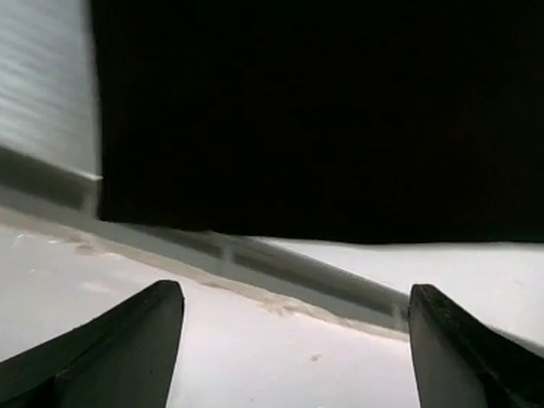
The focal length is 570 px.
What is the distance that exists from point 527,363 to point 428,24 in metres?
0.06

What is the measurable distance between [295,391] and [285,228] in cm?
23.9

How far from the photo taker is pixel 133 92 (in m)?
0.12

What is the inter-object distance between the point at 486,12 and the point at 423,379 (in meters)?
0.07

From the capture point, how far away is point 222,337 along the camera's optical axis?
0.27 meters

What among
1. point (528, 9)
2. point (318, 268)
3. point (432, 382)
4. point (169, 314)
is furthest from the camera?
point (318, 268)

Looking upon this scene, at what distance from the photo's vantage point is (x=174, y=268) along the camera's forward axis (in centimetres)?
19.6

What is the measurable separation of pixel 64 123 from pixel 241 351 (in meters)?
0.19

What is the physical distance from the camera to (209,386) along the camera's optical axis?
37.8 cm

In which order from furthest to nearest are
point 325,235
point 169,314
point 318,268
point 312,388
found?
point 312,388 → point 318,268 → point 325,235 → point 169,314

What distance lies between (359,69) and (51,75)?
2.34 inches

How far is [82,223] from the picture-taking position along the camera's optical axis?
0.17m

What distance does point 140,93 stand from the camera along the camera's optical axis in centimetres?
11.7

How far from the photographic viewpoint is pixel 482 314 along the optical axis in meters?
0.22

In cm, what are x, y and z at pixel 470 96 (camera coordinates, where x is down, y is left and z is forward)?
(-2.1, -3.9, 10.9)

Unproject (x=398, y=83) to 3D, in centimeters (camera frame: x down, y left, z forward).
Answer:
(-2.3, -2.4, 10.8)

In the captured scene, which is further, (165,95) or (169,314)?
(169,314)

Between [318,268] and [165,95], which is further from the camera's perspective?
[318,268]

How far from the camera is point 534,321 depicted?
0.23 meters

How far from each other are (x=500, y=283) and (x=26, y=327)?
0.21 metres

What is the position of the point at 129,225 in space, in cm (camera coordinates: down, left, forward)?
(0.7, 4.3, 17.6)

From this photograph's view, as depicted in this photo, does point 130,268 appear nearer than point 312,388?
Yes

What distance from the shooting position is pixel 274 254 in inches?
7.28
